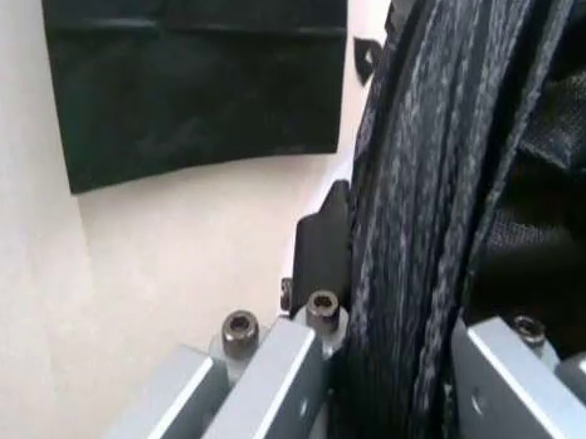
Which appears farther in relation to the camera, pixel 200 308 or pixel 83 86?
pixel 200 308

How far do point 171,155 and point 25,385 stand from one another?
27.0cm

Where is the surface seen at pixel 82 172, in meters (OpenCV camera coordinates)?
(-0.203, -0.034, 0.408)

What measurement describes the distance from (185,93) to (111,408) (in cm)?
33.6

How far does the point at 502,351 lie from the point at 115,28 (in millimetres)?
391

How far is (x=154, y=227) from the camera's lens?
0.496m

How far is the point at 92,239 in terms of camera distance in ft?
1.542

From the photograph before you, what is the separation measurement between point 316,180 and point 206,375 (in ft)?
1.642

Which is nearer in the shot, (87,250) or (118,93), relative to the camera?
(118,93)

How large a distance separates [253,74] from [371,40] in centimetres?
18.0

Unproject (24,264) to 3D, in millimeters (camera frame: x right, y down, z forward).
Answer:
(-283, 36, 449)

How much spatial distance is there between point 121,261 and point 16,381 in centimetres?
15.5

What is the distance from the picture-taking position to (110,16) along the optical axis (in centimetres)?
37.1

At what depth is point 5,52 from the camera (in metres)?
0.377

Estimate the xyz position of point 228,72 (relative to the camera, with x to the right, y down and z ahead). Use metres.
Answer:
(-0.069, -0.119, 0.443)

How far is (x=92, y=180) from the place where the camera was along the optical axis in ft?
1.361

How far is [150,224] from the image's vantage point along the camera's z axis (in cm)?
49.3

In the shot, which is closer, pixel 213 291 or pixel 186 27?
pixel 186 27

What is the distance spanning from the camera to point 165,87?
1.372ft

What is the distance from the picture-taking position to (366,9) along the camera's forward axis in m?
0.518

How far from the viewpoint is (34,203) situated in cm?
43.2

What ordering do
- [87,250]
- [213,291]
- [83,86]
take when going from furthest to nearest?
[213,291]
[87,250]
[83,86]

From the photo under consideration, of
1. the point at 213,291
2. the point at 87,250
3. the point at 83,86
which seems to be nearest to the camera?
the point at 83,86
